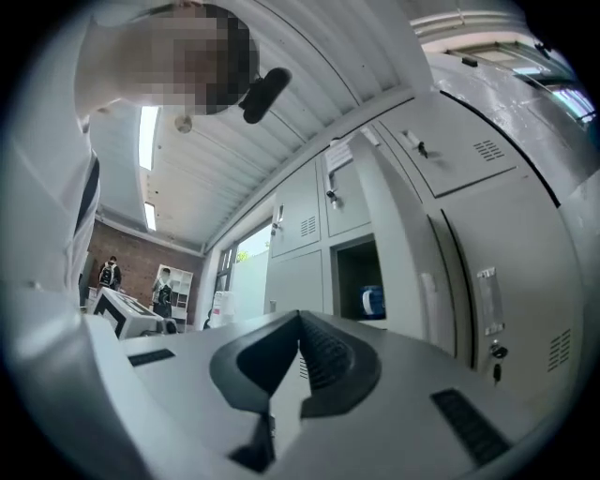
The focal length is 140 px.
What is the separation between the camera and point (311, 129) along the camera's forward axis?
1.374 metres

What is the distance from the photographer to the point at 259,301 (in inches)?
76.37

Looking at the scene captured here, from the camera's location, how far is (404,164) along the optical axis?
0.309 metres

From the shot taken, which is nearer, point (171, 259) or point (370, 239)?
point (370, 239)

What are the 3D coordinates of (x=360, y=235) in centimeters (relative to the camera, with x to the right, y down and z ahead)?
(15.1, -1.0, 34.9)

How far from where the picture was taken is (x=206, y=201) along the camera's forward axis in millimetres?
2342

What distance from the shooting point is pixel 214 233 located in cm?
348.1

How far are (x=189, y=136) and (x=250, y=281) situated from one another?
230.6 centimetres

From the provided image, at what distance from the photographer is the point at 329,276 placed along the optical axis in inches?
14.69

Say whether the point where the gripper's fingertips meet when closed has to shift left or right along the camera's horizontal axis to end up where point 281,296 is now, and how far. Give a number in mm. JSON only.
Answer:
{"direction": "left", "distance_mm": 64}

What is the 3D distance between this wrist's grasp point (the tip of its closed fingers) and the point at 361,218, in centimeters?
32.4

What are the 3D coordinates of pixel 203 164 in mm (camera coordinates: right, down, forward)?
(-1406, -1081, 1653)

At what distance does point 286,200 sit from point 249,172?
159.8cm

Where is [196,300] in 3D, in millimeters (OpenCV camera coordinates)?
(-3141, 1816, 3451)

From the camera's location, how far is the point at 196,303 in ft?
11.214

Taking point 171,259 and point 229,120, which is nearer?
point 229,120

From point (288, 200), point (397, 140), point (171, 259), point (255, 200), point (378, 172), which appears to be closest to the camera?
point (378, 172)

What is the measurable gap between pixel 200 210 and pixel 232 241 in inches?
43.00

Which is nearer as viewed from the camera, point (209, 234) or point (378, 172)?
point (378, 172)

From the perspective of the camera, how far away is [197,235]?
352.5 centimetres

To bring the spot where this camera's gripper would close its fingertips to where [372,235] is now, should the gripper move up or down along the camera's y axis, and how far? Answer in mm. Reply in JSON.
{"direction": "up", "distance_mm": 63}

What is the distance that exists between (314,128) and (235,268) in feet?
9.531

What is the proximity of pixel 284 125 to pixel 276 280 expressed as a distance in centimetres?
163.9

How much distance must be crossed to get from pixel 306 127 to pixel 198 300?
15.516 feet

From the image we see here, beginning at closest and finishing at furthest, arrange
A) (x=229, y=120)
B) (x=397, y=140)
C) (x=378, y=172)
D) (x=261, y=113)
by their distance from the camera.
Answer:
(x=378, y=172), (x=261, y=113), (x=397, y=140), (x=229, y=120)

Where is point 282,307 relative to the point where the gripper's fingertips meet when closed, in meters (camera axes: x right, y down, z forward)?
(-0.058, 0.181, 0.346)

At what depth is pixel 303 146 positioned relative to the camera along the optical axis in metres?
1.542
